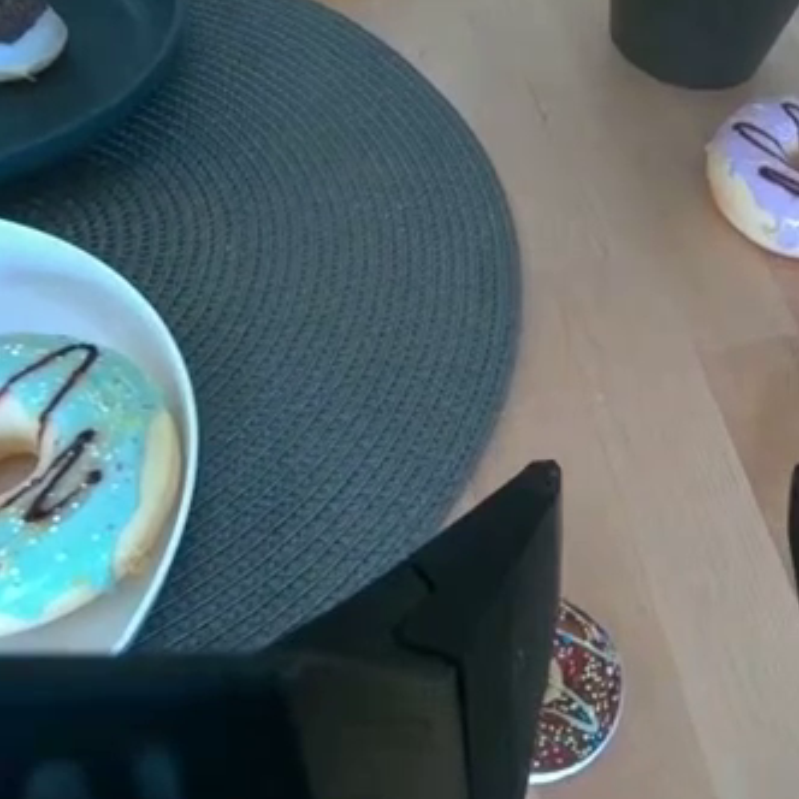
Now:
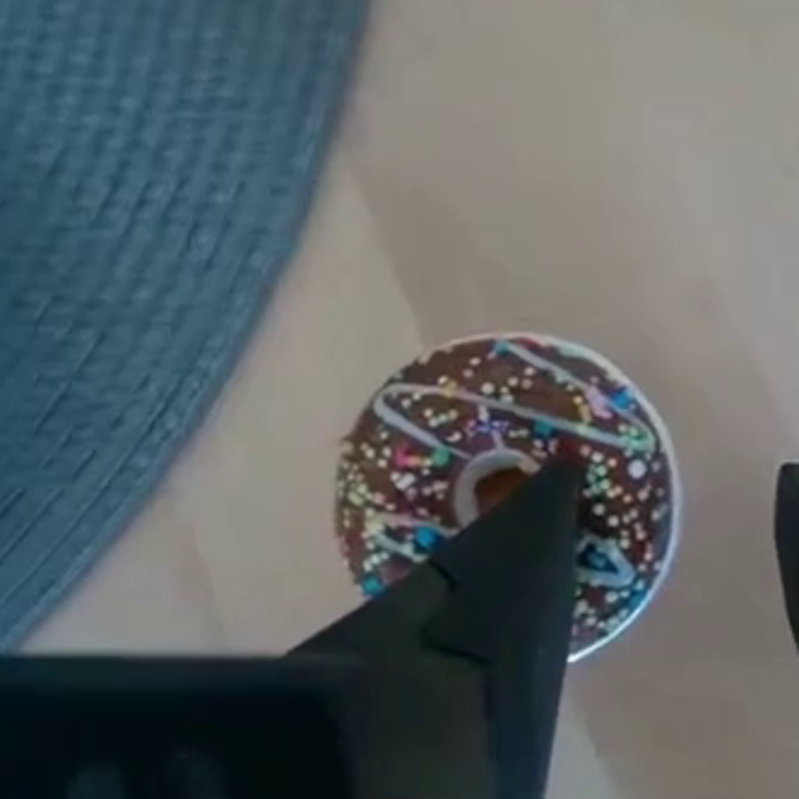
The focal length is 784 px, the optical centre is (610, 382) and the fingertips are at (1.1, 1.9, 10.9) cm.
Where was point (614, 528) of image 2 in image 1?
[594, 699]
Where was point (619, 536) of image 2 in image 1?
[595, 705]
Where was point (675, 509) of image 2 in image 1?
[629, 702]
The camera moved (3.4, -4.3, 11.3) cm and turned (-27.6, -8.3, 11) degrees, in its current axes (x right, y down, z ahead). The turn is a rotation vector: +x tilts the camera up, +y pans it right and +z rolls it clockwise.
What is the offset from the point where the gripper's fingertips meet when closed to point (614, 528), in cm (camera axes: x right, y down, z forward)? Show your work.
In image 1: (594, 699)
Lens distortion: small
Without the rotation = (594, 699) rotated by (27.6, 8.3, -11) degrees = (729, 295)
Shift in y = 295 - 528 = -233 px
Pixels from centre = 295 - 382 = -87 px
Depth = (focal length * move down - pixels from centre * move ahead) / shift = (784 * (-4.3) - (-87) * 11.3) / (-233) = (-3371.2 - (-983.1)) / (-233) = -2388.1 / (-233) = 10.2 cm
Right of the camera = (x - centre x) * depth / focal length = (614 - 610) * 10.2 / 784 = 0.1 cm
Down from the camera = (y - centre y) * depth / focal length = (528 - 382) * 10.2 / 784 = 1.9 cm
From the fingertips = (right, down, depth) - fingertips = (0.1, 1.9, 10.2) - (1.1, 1.9, 10.9) = (-1.0, 0.0, -0.7) cm
Between the fingers? yes
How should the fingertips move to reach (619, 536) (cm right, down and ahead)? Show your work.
In image 1: (595, 705)
Lens distortion: small
Without the rotation = (595, 705) rotated by (27.6, 8.3, -11) degrees = (731, 300)
Shift in y = 300 - 536 = -236 px
Pixels from centre = 300 - 382 = -82 px
Depth = (focal length * move down - pixels from centre * move ahead) / shift = (784 * (-4.3) - (-82) * 11.3) / (-236) = (-3371.2 - (-926.6)) / (-236) = -2444.6 / (-236) = 10.4 cm
Right of the camera = (x - centre x) * depth / focal length = (619 - 610) * 10.4 / 784 = 0.1 cm
Down from the camera = (y - centre y) * depth / focal length = (536 - 382) * 10.4 / 784 = 2.0 cm
From the fingertips = (right, down, depth) - fingertips = (0.1, 2.0, 10.4) - (1.1, 1.9, 10.9) = (-1.0, 0.1, -0.5) cm
Between the fingers? yes
